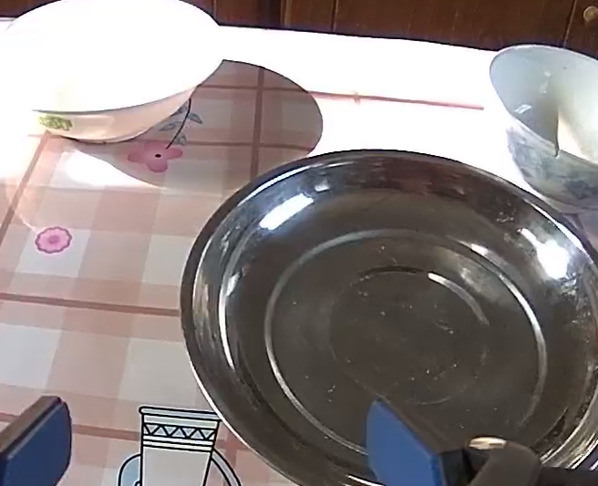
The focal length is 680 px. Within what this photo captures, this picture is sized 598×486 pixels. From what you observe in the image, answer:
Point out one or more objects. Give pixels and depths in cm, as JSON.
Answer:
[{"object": "white bowl", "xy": [116, 69], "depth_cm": 43.5}, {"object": "large steel plate", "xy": [407, 316], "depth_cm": 32.6}, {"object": "blue-patterned porcelain bowl", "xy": [580, 129], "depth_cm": 42.7}]

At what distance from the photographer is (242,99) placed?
0.450 metres

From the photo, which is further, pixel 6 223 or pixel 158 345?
pixel 6 223

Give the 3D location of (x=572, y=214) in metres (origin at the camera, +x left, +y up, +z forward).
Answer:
(-0.171, 0.018, 0.401)

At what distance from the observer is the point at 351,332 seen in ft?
1.042

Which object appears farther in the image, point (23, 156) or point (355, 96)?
point (355, 96)

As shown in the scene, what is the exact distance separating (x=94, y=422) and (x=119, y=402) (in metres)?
0.014

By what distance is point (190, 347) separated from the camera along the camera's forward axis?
0.887 ft

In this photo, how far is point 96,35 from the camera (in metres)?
0.429

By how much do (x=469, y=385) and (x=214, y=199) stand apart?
0.563ft

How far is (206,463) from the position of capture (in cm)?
26.4

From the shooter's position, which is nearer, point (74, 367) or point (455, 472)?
point (455, 472)

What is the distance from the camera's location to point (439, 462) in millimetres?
102

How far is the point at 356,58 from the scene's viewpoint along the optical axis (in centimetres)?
50.5

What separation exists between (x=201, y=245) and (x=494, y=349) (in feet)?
0.489

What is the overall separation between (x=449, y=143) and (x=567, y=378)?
0.189 meters

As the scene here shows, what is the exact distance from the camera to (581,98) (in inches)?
16.71

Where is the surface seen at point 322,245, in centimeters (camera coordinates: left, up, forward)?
(-1.2, -0.1, 34.4)
